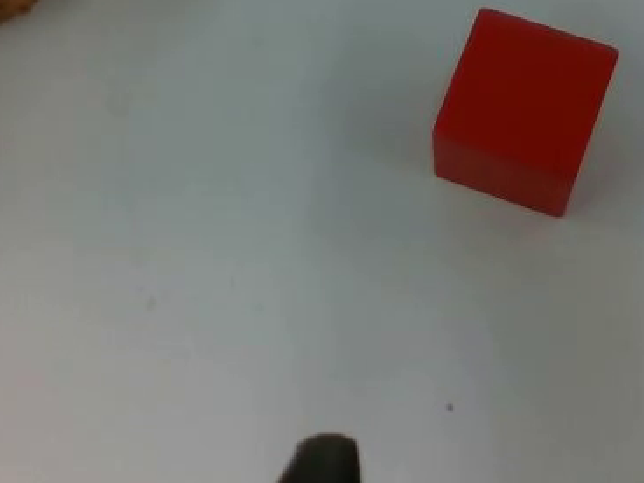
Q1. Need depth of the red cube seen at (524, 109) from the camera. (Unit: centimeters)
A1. Around 33.6 centimeters.

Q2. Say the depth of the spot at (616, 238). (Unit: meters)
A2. Around 0.370 meters.

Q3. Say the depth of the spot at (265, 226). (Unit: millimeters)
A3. Around 386 millimeters.

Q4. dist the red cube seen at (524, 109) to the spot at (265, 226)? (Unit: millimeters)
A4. Around 105 millimeters.

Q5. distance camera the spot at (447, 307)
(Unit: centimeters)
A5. Around 37.0 centimeters.

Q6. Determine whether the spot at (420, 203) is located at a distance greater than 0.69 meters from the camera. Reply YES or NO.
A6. NO.

